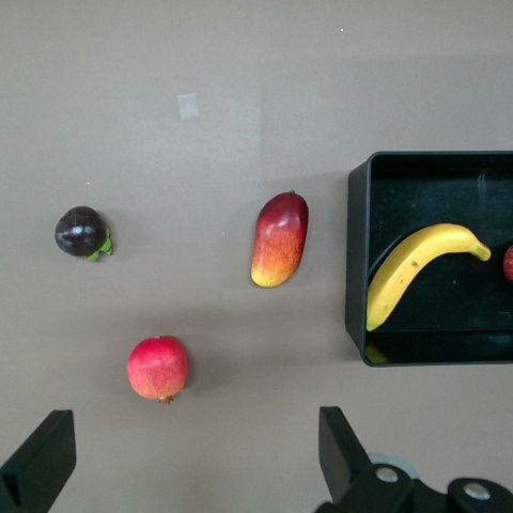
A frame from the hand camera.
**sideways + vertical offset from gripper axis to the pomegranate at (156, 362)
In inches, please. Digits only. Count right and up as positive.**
[-2.9, -3.6]

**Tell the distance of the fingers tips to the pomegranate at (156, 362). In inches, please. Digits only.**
14.0

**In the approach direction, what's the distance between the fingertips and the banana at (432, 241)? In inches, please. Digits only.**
14.0

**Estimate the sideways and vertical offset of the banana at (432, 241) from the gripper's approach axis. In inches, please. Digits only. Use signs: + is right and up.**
[+10.5, +2.2]

